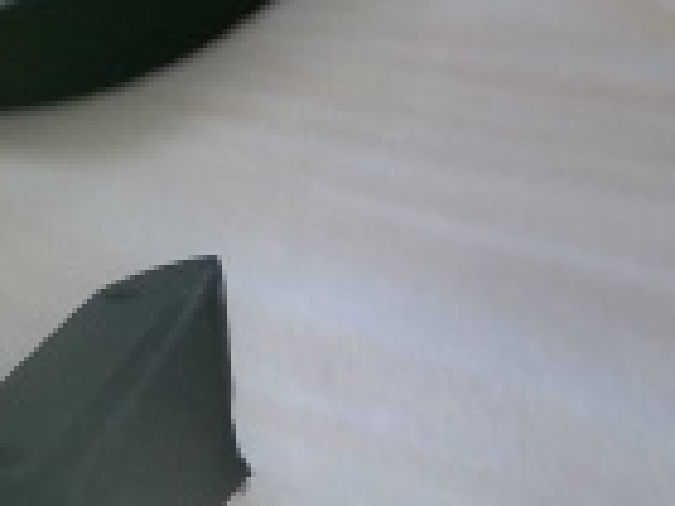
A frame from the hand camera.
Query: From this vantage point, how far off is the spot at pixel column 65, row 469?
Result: Roughly 71 millimetres.
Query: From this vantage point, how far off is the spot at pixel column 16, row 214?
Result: Roughly 210 millimetres.
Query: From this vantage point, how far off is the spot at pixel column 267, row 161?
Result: Roughly 197 millimetres.
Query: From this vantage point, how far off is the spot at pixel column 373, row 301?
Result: Roughly 177 millimetres.
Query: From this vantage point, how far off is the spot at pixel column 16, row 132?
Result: Roughly 220 millimetres.
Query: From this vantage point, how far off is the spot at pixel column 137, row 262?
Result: Roughly 196 millimetres.
